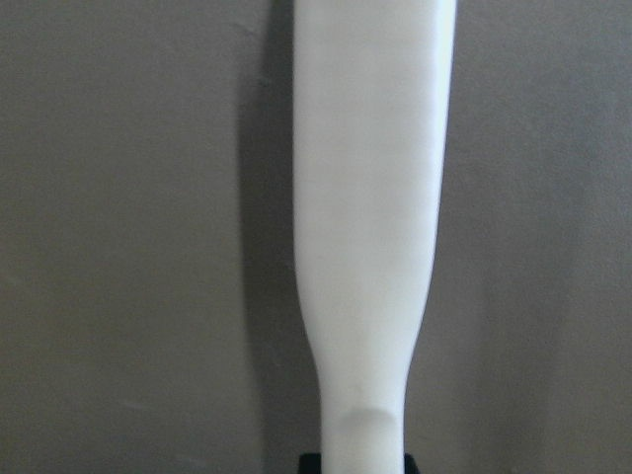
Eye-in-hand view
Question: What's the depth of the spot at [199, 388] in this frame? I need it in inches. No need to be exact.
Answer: 7

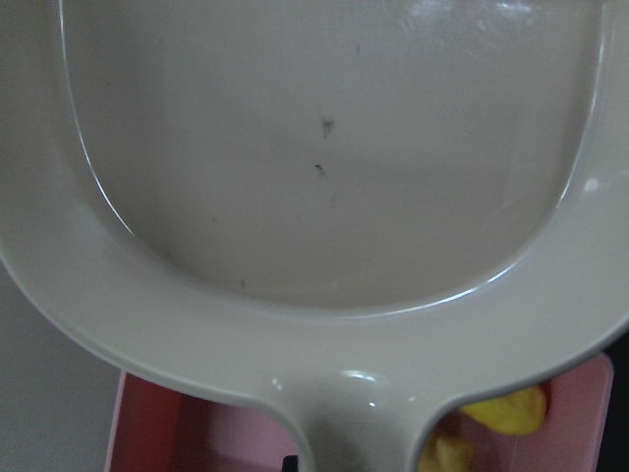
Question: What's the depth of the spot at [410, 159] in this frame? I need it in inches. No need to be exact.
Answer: 7

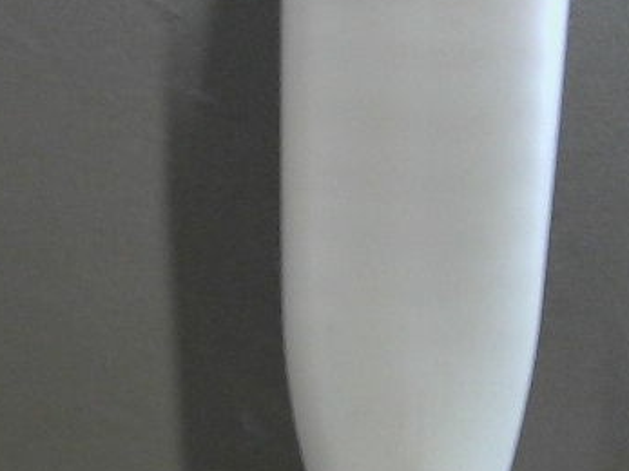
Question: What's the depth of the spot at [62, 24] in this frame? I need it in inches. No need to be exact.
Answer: 7

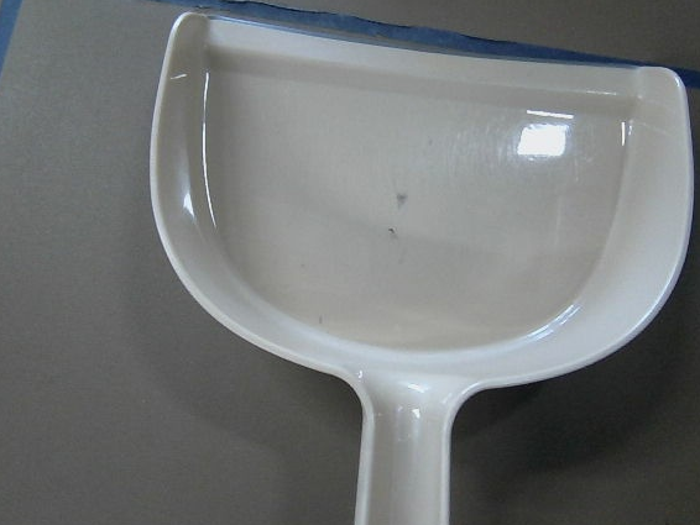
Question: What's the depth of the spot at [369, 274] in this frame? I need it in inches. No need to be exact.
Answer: 10

